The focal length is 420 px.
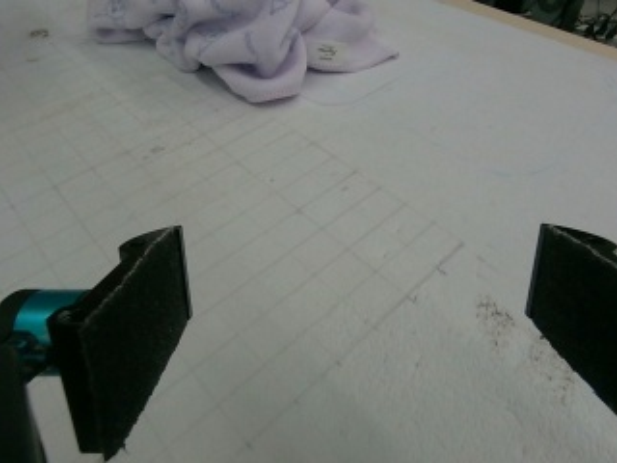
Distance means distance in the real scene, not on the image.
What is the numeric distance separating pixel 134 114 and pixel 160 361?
0.262m

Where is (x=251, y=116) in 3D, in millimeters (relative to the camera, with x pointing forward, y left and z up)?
(296, 40, 81)

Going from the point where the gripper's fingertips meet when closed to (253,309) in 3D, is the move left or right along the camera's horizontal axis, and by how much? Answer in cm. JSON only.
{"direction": "left", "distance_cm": 3.5}

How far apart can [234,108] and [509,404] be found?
0.249 meters

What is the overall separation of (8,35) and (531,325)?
1.602 feet

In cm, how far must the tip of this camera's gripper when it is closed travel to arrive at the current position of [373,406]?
8.2

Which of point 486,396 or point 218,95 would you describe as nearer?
point 486,396

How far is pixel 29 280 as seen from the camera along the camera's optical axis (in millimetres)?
207

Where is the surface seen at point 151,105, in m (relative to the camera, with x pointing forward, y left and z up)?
(0.310, 0.116, 0.093)

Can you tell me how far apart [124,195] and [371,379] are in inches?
6.80

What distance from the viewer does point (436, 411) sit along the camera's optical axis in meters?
0.162

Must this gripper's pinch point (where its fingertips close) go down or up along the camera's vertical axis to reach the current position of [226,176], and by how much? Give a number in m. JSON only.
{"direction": "up", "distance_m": 0.040}

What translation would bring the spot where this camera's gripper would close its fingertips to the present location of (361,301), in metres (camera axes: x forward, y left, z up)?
(0.083, -0.014, -0.026)

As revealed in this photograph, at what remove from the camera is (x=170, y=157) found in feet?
0.881

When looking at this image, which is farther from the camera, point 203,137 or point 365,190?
point 203,137

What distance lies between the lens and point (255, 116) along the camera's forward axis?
29.6 centimetres

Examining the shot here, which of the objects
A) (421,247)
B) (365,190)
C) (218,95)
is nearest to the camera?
(421,247)

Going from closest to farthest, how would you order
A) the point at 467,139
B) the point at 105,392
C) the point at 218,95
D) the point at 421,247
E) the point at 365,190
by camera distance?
the point at 105,392 < the point at 421,247 < the point at 365,190 < the point at 467,139 < the point at 218,95

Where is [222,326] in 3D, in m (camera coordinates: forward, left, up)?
(0.188, 0.038, -0.043)

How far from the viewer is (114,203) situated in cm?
24.2

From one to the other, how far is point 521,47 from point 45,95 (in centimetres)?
39.6

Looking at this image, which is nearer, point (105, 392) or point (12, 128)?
point (105, 392)

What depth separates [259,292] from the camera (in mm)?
200

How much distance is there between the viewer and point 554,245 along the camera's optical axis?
8.9 cm

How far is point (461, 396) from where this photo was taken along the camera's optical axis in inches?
6.51

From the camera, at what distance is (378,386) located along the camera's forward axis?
0.169 meters

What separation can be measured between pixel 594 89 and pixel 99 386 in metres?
0.381
